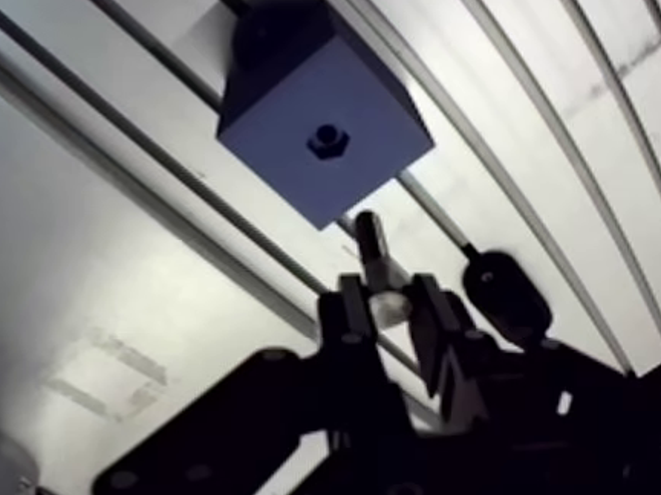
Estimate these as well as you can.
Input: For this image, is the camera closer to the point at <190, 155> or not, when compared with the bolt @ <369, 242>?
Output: No.
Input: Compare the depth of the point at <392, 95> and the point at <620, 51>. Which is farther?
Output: The point at <620, 51>.
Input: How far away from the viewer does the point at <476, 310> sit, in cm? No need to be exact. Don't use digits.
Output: Forty-five centimetres.
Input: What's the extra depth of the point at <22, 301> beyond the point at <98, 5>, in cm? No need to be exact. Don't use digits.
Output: Eleven centimetres.
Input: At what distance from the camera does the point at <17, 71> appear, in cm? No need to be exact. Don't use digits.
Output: Thirty centimetres.
